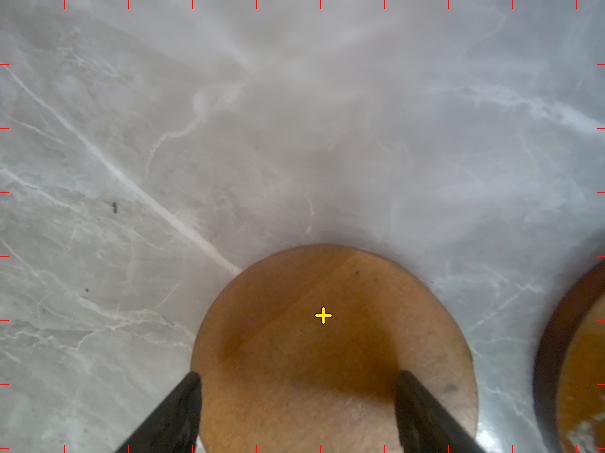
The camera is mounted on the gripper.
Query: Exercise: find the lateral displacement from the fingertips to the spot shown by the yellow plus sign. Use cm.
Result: Right by 1.0 centimeters.
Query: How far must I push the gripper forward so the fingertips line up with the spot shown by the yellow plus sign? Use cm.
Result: Approximately 1.6 centimeters.
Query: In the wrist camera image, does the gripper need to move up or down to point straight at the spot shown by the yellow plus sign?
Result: Up.
